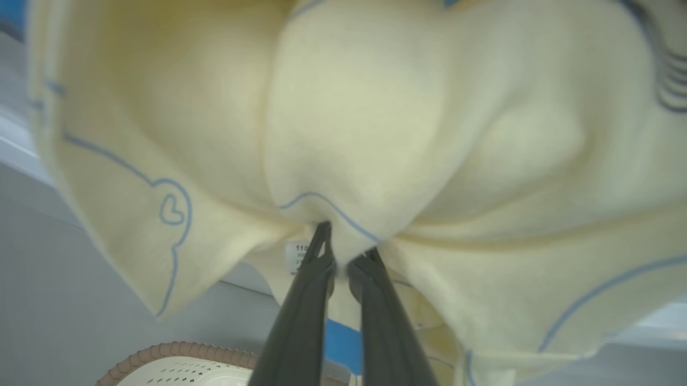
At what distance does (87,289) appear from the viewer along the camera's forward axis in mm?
330

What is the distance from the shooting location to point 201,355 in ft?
0.62

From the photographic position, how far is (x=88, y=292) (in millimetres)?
328

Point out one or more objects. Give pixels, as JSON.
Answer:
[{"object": "clothes", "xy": [376, 133]}, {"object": "blue cuff", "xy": [338, 342]}]
